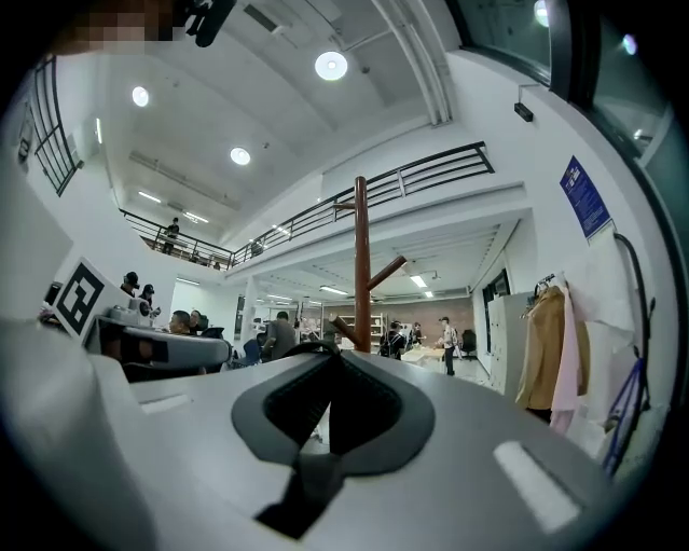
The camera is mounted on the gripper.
Tell me the distance from the camera to the spot at column 266, row 189. (in m) Digits only.
=> 4.45
Tell me how far into the scene the spot at column 368, row 346 sits, measured from the camera. (in m) Digits only.
=> 0.29
depth from camera for the spot at column 369, row 162
(in m) Digits only.
=> 2.87
Straight-line distance, the spot at column 266, row 189 to the spot at column 368, row 346 in m? Digits only.
=> 5.60
Going by depth from the camera, is the spot at column 281, row 228 the nearer one relative to the spot at column 480, row 209? (yes/no)
=> no
distance camera the spot at column 381, row 305
(in m) Digits only.
=> 5.09
how far is it the spot at column 281, row 228 to the spot at column 381, row 305
(in m) Digits only.
=> 3.72
